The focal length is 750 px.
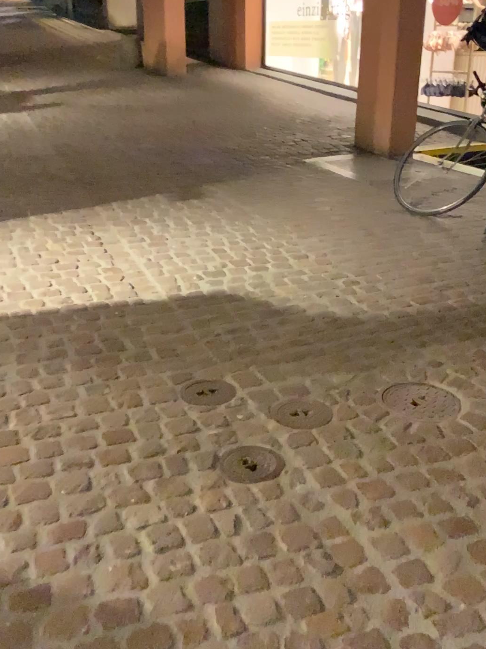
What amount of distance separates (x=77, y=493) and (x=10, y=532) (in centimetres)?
22

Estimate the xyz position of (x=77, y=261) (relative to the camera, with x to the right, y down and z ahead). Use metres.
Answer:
(-0.84, -0.32, 3.84)

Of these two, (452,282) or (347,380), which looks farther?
(452,282)

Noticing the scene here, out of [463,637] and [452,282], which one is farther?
[452,282]

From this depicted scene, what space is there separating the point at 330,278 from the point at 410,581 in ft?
6.79

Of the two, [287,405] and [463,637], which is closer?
[463,637]

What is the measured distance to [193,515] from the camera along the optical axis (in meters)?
2.02

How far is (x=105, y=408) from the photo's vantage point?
99.4 inches

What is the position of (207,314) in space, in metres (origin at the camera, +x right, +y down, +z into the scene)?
(-0.16, -0.04, 3.29)

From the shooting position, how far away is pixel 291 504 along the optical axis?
6.81 ft

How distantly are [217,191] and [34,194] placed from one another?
1.17m

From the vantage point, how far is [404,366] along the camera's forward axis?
9.36 feet

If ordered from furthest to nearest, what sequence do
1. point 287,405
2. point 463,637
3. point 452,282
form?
point 452,282
point 287,405
point 463,637

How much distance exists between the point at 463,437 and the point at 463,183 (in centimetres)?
281

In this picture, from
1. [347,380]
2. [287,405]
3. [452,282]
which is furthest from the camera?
[452,282]

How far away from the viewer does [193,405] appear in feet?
8.43

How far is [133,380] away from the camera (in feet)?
8.90

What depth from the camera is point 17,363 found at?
9.21 ft

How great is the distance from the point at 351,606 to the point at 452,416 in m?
0.98

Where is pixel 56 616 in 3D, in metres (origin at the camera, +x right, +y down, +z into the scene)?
(-0.42, 0.66, 1.67)

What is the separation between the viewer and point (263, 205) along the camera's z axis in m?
4.75

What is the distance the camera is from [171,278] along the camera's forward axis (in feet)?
12.0

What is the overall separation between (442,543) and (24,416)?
1.37 metres
